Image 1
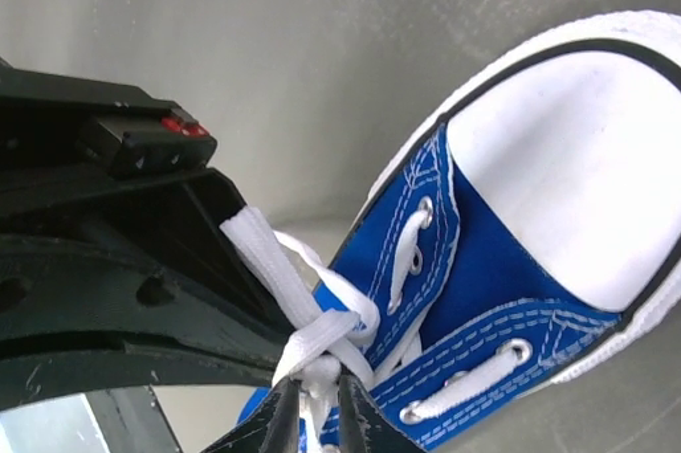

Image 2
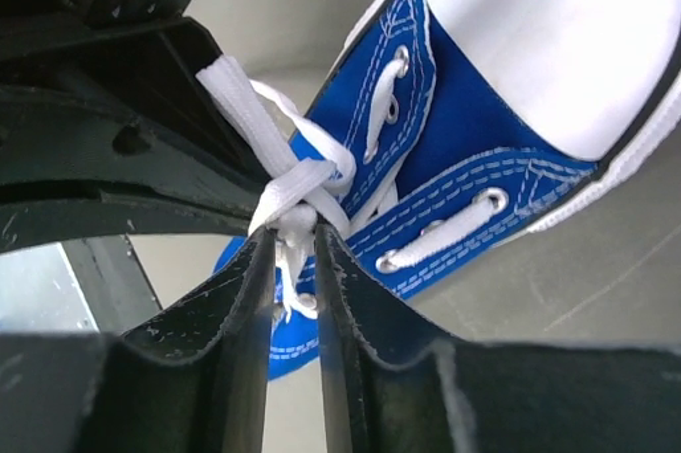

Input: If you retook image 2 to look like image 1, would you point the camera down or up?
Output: up
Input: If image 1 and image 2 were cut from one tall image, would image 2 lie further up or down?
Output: down
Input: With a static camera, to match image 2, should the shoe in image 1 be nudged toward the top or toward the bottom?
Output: toward the top
